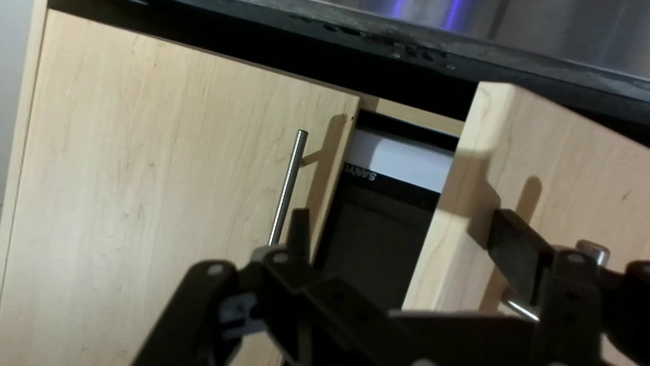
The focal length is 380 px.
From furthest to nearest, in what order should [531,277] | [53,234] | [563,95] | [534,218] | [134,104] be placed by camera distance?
1. [53,234]
2. [134,104]
3. [563,95]
4. [534,218]
5. [531,277]

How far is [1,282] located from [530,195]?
656mm

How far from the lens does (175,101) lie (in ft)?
1.463

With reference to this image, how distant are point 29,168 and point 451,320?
577 millimetres

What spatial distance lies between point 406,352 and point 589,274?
72mm

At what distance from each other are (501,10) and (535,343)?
282 mm

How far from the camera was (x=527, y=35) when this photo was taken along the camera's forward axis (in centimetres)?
28.8

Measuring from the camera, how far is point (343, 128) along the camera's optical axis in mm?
411

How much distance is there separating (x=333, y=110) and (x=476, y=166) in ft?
0.877

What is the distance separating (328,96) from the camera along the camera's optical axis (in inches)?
16.17

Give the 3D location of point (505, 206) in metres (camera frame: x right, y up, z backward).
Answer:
(0.079, -0.010, -0.166)

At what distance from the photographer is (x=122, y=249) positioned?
481mm

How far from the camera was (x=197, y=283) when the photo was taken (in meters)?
0.104

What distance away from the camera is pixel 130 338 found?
0.494 meters

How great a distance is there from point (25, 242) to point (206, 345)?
0.566m

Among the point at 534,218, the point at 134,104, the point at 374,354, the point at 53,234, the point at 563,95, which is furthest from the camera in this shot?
the point at 53,234

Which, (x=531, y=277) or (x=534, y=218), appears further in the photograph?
(x=534, y=218)

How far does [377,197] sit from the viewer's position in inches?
17.54

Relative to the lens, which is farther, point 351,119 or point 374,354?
point 351,119

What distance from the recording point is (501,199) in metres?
0.164

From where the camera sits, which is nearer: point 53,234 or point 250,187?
point 250,187

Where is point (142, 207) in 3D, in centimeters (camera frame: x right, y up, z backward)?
(-22.4, -3.0, -46.9)

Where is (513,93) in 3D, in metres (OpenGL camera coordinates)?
(0.077, 0.037, -0.156)
